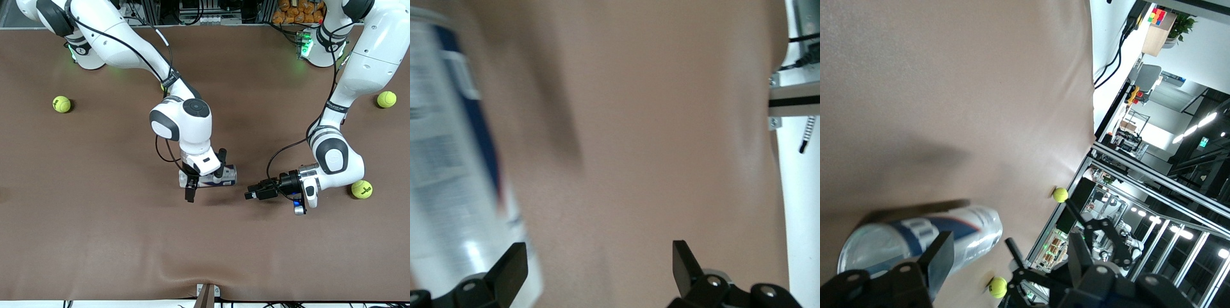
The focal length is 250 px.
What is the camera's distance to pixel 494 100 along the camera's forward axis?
0.216 m

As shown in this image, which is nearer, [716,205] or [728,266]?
[716,205]

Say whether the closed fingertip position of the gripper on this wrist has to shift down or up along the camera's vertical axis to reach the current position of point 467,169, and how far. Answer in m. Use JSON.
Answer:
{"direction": "up", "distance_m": 0.051}

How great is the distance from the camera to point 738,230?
0.366 m

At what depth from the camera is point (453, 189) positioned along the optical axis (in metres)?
0.156

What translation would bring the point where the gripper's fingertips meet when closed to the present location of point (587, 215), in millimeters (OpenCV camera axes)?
(-20, 4, 98)

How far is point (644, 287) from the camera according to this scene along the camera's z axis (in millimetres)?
303

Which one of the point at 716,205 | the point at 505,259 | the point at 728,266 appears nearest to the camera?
the point at 505,259

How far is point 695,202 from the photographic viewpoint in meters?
0.325

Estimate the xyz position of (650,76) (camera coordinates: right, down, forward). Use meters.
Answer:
(0.039, -0.089, 0.281)

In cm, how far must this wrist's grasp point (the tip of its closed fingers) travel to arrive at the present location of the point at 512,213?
7.4

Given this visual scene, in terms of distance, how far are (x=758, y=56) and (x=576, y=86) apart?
0.273 m

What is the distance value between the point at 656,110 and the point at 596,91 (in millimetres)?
76

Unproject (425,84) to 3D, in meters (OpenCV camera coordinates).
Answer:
(-0.115, -0.042, 0.148)

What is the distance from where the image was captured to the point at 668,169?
0.302 m

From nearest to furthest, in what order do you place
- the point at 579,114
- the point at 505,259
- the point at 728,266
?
the point at 505,259 < the point at 579,114 < the point at 728,266

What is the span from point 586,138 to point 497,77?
3.84 inches

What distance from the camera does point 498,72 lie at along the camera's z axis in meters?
0.215

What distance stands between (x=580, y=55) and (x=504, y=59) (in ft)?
0.230

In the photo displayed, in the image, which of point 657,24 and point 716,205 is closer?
point 657,24

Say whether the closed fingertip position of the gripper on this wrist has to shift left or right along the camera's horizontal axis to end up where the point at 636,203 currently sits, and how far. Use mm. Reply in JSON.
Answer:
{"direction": "right", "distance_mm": 34}

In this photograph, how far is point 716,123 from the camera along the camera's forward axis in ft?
1.077

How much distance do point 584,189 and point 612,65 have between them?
0.436ft

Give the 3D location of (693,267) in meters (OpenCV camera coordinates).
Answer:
(0.037, 0.053, 0.117)

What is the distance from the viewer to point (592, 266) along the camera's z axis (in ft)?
0.886

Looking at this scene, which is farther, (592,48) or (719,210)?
(719,210)

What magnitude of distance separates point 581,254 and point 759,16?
392mm
